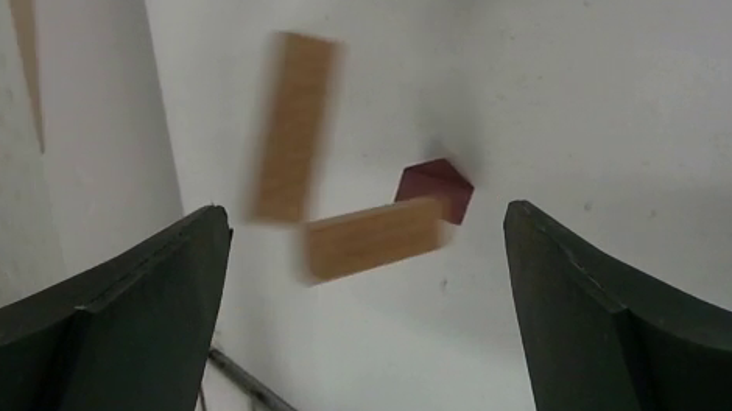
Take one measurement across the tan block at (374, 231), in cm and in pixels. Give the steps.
Physical size ≈ 2.6 cm
Endpoints: (369, 209), (383, 264)
Apparent size = sqrt((383 - 369)^2 + (264 - 209)^2) = 57 px
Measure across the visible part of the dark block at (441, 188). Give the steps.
Physical size ≈ 4.0 cm
Endpoints: (402, 173), (469, 199)
Apparent size = sqrt((469 - 402)^2 + (199 - 173)^2) = 72 px
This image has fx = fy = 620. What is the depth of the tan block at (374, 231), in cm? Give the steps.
Distance from the camera = focal length * physical size / apparent size = 620 * 2.6 / 57 = 28.3 cm
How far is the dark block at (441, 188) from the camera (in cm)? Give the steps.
Distance from the camera = focal length * physical size / apparent size = 620 * 4.0 / 72 = 34.4 cm
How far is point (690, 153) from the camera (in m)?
0.233
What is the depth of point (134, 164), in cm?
87.1
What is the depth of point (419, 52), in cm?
35.7
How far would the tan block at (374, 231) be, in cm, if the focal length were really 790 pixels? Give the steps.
Distance from the camera = focal length * physical size / apparent size = 790 * 2.6 / 57 = 36.0 cm
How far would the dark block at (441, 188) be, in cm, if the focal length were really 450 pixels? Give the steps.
Distance from the camera = focal length * physical size / apparent size = 450 * 4.0 / 72 = 25.0 cm
